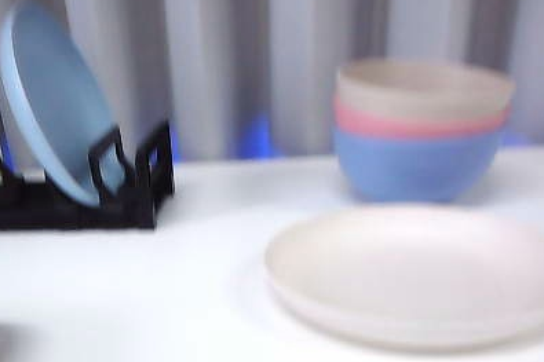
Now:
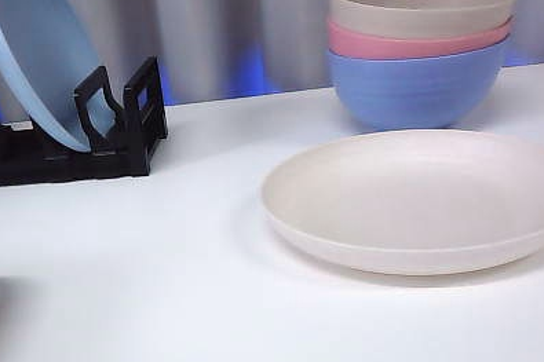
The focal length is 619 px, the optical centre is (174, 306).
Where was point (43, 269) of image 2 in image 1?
[47, 317]
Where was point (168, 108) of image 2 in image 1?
[177, 167]
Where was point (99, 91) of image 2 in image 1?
[111, 148]
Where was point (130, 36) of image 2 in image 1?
[143, 97]
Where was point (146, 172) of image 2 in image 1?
[153, 227]
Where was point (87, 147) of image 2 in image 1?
[96, 201]
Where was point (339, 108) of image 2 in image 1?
[340, 176]
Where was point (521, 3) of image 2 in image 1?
[518, 92]
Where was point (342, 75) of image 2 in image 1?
[345, 147]
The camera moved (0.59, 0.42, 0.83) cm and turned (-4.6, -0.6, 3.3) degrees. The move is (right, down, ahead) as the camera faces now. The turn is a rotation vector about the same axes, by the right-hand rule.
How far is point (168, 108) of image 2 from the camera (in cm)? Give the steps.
In image 1: (177, 167)
Lens distortion: small
With the camera's turn undone = (177, 167) rotated by (4.6, 0.6, -3.3) degrees = (174, 114)
Disparity in x = 174 - 168 = 6 px, too small to triangulate
Depth ≈ 76.3 cm
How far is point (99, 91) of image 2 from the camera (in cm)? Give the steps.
In image 1: (111, 148)
Lens distortion: small
With the camera's turn undone = (111, 148) rotated by (4.6, 0.6, -3.3) degrees = (105, 98)
Disparity in y = 98 - 91 = 7 px, too small to triangulate
Depth ≈ 62.9 cm
